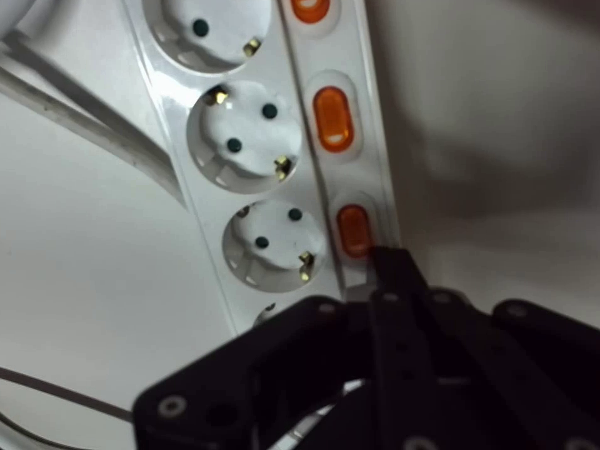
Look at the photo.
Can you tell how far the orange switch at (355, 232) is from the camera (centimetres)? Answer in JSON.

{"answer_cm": 17.0}

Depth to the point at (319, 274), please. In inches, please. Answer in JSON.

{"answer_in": 7.0}

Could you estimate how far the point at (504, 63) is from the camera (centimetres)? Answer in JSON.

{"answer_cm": 17.7}

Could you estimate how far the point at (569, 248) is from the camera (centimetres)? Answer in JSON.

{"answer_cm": 20.9}

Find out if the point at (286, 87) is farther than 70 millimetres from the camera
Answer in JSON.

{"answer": true}

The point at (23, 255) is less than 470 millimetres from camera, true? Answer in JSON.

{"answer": true}

